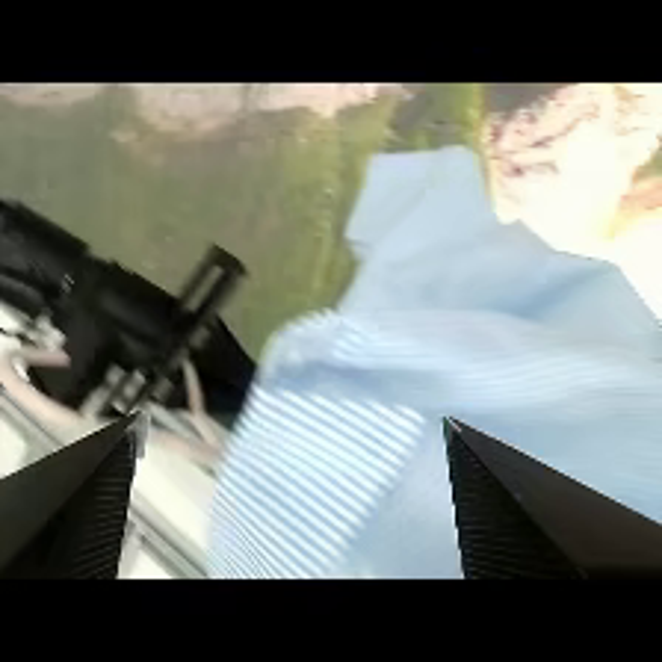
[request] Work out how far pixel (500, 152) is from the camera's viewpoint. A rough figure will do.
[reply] 19 in
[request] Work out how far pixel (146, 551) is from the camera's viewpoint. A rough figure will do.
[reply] 26 in
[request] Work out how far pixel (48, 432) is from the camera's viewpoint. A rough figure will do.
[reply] 29 in
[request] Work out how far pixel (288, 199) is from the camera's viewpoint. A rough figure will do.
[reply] 23 in
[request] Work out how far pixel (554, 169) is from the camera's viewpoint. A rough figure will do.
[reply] 18 in
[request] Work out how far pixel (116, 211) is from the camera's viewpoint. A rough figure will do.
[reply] 27 in
